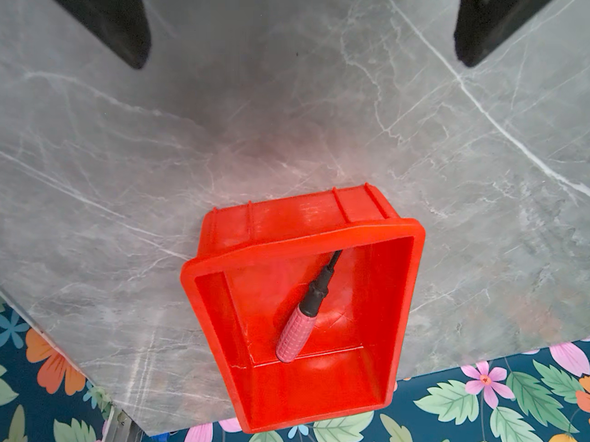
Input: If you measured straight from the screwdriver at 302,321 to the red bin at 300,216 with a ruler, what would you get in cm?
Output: 10.1 centimetres
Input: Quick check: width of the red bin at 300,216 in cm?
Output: 12.9 centimetres
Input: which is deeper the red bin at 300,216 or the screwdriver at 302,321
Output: The screwdriver
